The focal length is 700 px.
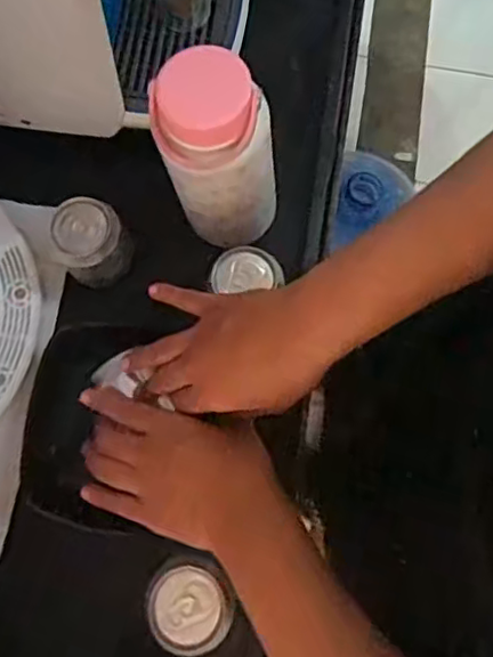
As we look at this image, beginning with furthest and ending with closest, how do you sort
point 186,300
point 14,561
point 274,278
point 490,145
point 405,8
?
1. point 405,8
2. point 14,561
3. point 274,278
4. point 186,300
5. point 490,145

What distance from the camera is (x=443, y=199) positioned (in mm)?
406

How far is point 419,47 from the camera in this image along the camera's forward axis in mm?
1486

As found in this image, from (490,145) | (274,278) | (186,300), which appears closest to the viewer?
(490,145)

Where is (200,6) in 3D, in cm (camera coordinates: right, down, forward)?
(-4.6, -32.0, 65.5)

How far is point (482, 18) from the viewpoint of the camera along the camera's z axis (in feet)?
5.393

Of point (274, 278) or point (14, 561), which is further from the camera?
point (14, 561)

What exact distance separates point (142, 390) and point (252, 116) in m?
0.234

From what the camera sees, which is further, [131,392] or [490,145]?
[131,392]

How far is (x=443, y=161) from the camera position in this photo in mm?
1724

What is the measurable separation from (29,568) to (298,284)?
0.402 metres

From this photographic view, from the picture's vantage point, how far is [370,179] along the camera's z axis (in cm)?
105.2

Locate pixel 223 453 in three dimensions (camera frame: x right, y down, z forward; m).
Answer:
(-0.016, 0.082, 0.502)

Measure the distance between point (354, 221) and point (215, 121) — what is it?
629mm

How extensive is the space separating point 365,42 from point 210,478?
125.5 centimetres

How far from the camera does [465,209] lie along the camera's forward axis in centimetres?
39.8

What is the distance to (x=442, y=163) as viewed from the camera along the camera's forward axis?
172.5cm

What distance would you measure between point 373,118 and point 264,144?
102.3 cm

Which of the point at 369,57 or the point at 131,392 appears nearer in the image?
the point at 131,392

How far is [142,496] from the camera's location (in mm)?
526

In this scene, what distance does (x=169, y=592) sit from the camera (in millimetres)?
545

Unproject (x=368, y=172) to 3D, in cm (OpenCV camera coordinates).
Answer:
(18.7, -23.9, 105.4)

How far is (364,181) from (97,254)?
0.560 meters
